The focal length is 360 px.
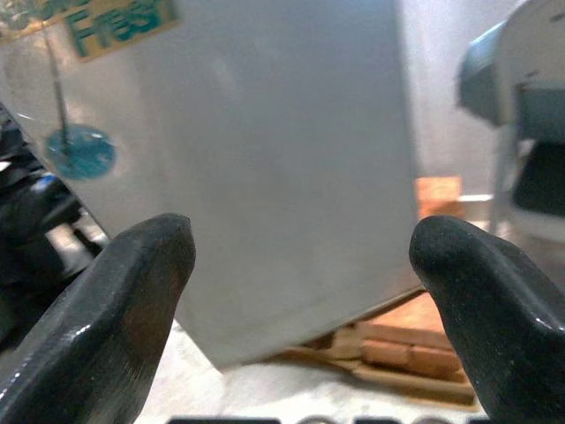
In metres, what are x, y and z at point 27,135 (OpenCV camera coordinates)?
(-0.300, -0.088, 0.418)

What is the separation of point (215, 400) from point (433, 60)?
38.33 inches

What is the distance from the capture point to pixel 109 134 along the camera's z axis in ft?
1.390

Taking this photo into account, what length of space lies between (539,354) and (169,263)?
0.236ft

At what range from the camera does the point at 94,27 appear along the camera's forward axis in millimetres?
361

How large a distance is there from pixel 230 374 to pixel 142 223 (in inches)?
37.96

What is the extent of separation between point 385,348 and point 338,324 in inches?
4.58

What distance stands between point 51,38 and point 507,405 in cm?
45.3

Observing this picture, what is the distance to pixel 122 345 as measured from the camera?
6.2cm

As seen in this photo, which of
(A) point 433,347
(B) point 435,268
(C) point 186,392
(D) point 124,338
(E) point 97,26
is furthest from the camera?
(C) point 186,392

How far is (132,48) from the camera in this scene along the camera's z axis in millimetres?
381

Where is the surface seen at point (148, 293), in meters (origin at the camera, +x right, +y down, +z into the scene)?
(-0.027, 0.016, 0.070)

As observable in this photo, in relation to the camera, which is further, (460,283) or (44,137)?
(44,137)

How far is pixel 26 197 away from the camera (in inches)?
37.01

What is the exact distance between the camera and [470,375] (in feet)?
0.258

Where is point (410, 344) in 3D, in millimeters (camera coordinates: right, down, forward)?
(264, 280, 756)

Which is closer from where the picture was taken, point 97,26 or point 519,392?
point 519,392

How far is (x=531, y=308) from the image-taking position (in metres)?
0.060

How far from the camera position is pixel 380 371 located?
809 mm

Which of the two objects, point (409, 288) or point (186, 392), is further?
point (186, 392)

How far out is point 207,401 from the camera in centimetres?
90.4

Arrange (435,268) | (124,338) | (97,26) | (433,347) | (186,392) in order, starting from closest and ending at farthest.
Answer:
1. (124,338)
2. (435,268)
3. (97,26)
4. (433,347)
5. (186,392)
